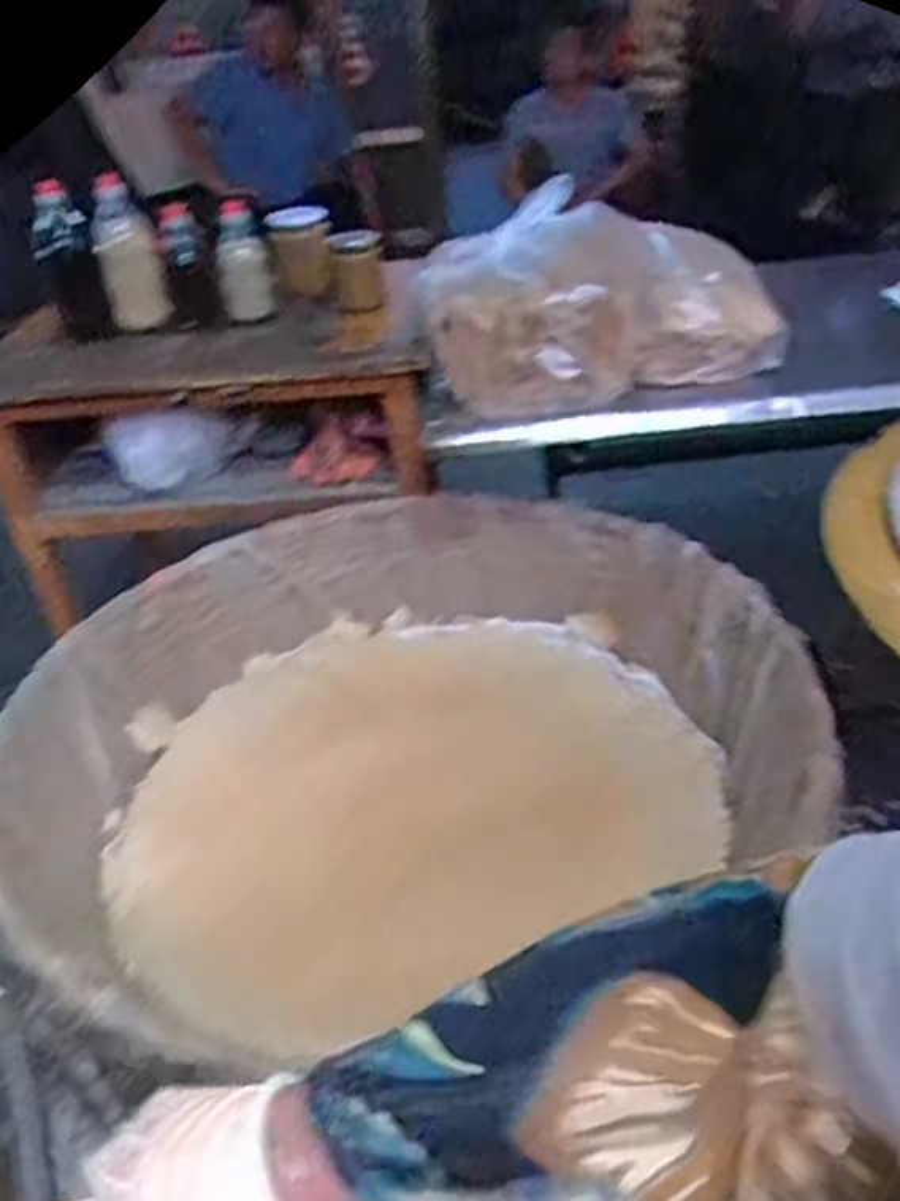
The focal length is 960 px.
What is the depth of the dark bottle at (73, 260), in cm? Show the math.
Edge pixels: (43, 179), (87, 342)
Real size ≈ 22.9 cm
Apparent size = sqrt((87 - 43)^2 + (342 - 179)^2) = 169 px
Depth = focal length * real size / apparent size = 960 * 22.9 / 169 = 130.1 cm
